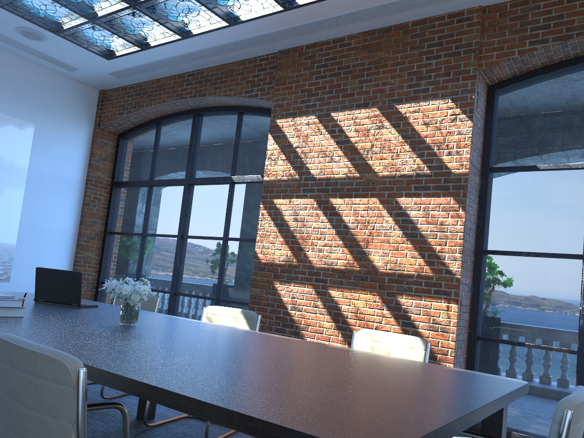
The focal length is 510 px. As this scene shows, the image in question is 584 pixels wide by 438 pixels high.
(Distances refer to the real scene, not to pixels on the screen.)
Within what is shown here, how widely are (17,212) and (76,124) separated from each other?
169 centimetres

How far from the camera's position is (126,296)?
3.14 meters

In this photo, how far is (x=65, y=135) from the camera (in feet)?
25.9

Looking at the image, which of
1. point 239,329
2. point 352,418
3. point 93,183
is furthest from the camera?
point 93,183

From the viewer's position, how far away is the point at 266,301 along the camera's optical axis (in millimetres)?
5793

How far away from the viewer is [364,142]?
5.33 metres

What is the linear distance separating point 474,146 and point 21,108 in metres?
6.29

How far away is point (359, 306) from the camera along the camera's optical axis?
201 inches

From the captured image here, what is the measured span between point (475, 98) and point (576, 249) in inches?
64.7

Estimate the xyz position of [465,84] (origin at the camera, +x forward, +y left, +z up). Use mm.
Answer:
(4796, -1643, 1466)

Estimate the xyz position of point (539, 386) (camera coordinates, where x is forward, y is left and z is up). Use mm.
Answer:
(4521, -2212, -1317)

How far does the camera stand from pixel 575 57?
464cm

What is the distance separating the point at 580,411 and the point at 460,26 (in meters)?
4.30

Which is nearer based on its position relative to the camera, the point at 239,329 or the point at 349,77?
the point at 239,329

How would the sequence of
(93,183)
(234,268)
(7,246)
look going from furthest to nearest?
(93,183) → (7,246) → (234,268)

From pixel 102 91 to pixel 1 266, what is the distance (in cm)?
318

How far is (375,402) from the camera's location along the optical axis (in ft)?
5.57

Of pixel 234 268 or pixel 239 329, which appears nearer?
pixel 239 329

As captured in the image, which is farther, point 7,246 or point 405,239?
point 7,246

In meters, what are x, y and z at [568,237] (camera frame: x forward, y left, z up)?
(4.55, -2.49, 0.01)

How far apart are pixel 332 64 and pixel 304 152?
3.40ft

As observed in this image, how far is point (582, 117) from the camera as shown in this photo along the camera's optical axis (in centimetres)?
462

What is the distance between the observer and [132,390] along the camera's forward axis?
1.64 m
